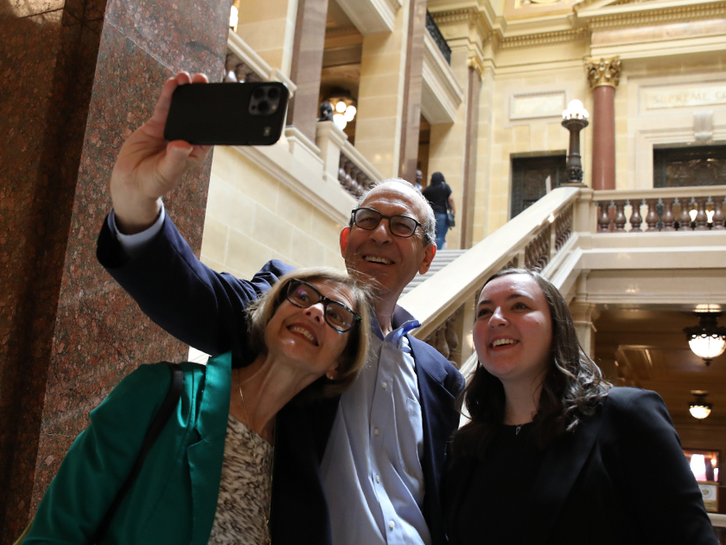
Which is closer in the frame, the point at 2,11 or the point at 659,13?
the point at 2,11

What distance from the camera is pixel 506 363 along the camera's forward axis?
1.94 m

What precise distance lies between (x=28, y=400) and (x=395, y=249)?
101 cm

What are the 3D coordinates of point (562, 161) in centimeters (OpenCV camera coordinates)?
(437, -243, 1664)

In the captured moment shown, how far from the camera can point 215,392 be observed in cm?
153

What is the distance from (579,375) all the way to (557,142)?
15.3m

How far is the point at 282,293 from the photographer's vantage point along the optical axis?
172cm

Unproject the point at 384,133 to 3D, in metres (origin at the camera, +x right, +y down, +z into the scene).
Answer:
(0.37, -2.40, 13.26)

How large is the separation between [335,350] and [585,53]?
53.7 ft

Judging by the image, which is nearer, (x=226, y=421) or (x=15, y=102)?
(x=226, y=421)

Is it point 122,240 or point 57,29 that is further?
point 57,29

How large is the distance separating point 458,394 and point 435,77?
45.8 feet

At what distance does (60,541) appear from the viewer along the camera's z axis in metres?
1.36

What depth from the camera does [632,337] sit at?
43.2 ft

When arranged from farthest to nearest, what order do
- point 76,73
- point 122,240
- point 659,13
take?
point 659,13
point 76,73
point 122,240

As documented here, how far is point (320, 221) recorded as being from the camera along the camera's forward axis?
948cm

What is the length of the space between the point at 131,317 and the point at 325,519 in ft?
2.56

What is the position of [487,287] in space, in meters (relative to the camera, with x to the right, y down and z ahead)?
(0.34, 0.04, 2.08)

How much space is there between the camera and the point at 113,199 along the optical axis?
137 cm

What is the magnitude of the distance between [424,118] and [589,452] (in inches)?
602

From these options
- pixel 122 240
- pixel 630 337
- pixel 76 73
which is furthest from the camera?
pixel 630 337

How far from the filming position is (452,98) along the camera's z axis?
16.3 metres

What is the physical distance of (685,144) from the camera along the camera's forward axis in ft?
50.9
